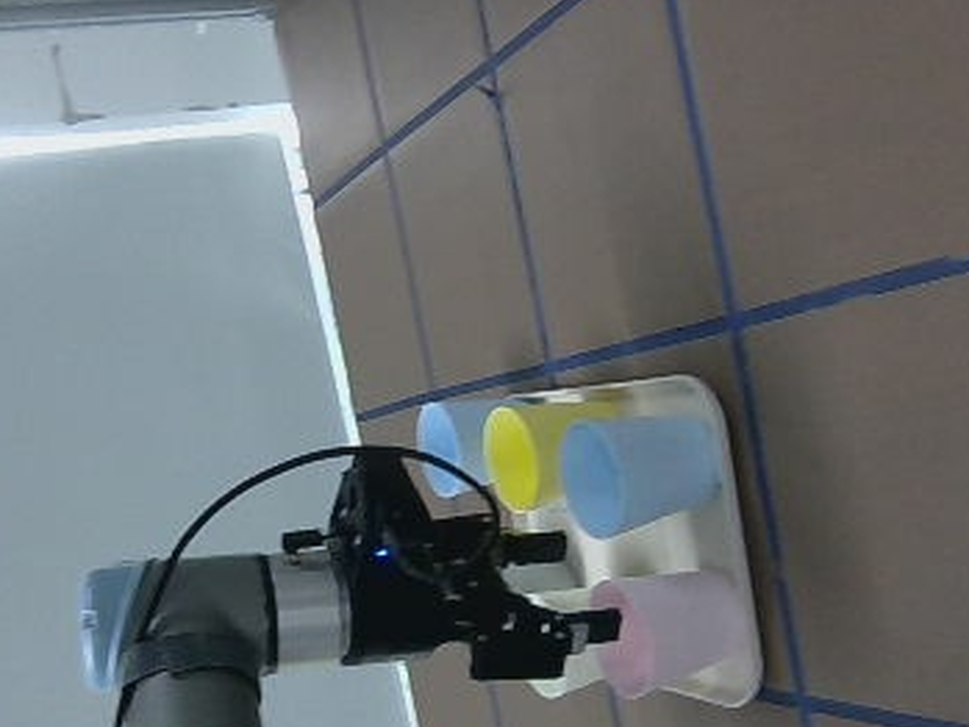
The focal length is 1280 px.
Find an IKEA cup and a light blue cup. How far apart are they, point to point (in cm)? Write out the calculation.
IKEA cup: pixel (684, 622), depth ≈ 81.6 cm
Light blue cup: pixel (637, 470), depth ≈ 78.6 cm
Offset in the image plane ≈ 10.3 cm
Depth offset = 81.6 - 78.6 = 3.0 cm
Total distance = sqrt(offset in the image plane^2 + depth offset^2) = sqrt(10.3^2 + 3.0^2) = 10.7 cm
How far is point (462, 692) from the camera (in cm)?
131.5
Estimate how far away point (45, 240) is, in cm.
221.9
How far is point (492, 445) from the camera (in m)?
0.938
